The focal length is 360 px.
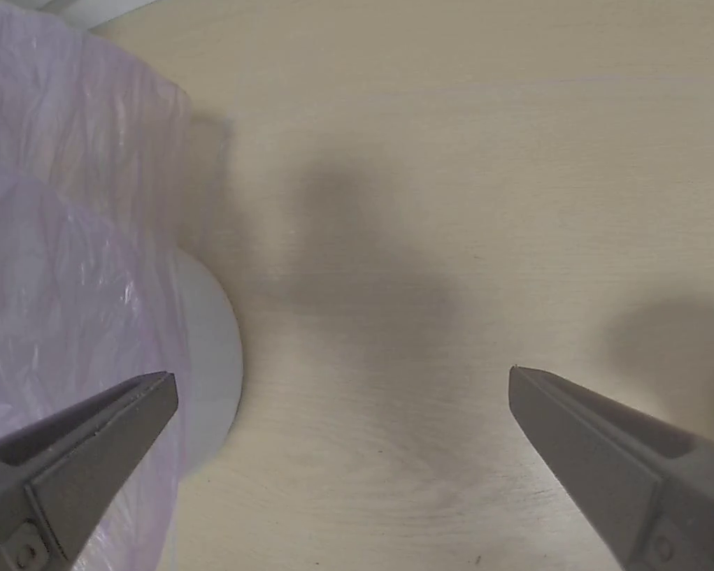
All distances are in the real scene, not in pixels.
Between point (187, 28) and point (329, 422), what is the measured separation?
0.461m

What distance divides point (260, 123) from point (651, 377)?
13.58 inches

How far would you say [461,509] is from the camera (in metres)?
0.202

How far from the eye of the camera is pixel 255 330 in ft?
0.831

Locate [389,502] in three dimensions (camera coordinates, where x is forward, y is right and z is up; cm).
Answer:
(21.2, 2.0, -13.3)

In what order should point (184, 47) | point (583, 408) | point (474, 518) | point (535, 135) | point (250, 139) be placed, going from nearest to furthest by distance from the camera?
point (583, 408) < point (474, 518) < point (535, 135) < point (250, 139) < point (184, 47)

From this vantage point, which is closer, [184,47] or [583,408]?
[583,408]

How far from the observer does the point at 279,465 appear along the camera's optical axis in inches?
9.13

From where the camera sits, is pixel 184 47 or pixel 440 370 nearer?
pixel 440 370

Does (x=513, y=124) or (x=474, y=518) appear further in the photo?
(x=513, y=124)

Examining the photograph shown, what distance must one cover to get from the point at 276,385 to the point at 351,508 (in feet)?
0.300

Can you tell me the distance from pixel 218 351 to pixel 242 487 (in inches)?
3.83

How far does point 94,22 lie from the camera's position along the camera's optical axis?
405 mm

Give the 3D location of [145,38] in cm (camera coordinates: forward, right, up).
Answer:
(36.6, -29.1, 32.3)

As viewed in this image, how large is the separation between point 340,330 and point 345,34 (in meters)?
0.266

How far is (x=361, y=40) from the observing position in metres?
0.279

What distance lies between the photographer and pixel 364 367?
23.2 centimetres

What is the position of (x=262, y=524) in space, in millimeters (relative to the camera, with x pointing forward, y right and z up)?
(225, -59, -163)

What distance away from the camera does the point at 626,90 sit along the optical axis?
216mm

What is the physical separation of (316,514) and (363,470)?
43mm

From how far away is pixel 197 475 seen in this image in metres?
0.243

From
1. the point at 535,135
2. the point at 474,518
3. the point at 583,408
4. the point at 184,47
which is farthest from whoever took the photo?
the point at 184,47

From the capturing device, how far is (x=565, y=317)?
20.8cm
